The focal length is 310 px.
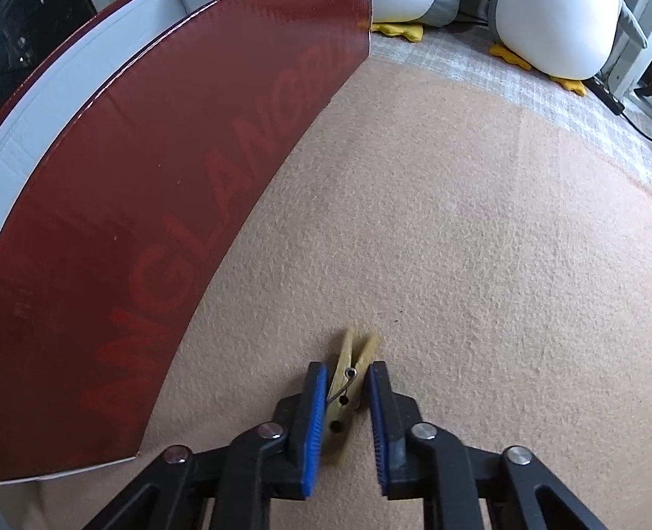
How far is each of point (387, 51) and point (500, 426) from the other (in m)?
0.277

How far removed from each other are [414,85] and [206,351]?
8.40 inches

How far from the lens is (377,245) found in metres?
0.146

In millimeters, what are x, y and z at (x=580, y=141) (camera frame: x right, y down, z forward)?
(196, -103, 168)

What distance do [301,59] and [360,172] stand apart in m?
0.070

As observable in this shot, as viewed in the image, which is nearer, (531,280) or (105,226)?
(105,226)

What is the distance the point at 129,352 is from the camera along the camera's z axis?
0.101 metres

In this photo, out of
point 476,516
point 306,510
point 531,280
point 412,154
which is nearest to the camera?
point 476,516

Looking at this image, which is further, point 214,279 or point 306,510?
point 214,279

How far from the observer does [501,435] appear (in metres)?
0.107

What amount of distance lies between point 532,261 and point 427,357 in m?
0.078

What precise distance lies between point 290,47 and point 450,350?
0.157m

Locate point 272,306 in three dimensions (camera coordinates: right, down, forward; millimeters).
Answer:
(-25, 18, 139)

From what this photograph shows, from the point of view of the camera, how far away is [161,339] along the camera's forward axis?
0.395ft

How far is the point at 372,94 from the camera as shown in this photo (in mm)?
189

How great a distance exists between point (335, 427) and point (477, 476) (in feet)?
0.217

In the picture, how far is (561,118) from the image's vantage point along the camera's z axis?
181mm

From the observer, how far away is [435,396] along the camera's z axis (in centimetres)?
11.8

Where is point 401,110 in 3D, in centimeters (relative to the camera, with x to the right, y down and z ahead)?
(4.7, -10.2, 18.1)

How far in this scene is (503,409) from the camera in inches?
4.41

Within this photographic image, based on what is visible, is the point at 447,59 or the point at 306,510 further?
the point at 447,59

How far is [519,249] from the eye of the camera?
0.140m

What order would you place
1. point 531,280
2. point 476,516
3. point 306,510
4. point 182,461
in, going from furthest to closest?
point 531,280
point 306,510
point 182,461
point 476,516
